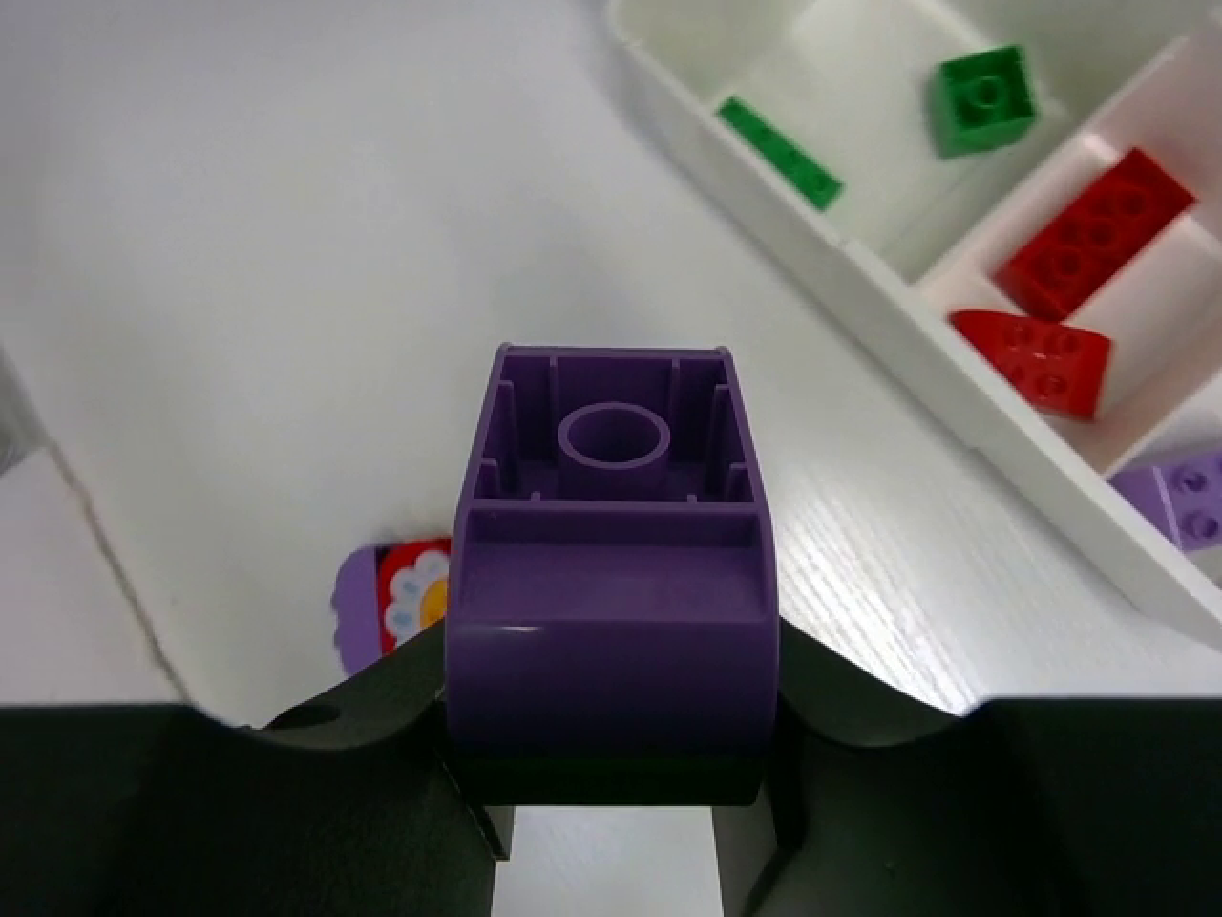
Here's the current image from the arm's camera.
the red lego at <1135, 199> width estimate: 3 cm
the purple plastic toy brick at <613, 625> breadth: 3 cm
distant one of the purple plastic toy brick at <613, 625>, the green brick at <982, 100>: the green brick
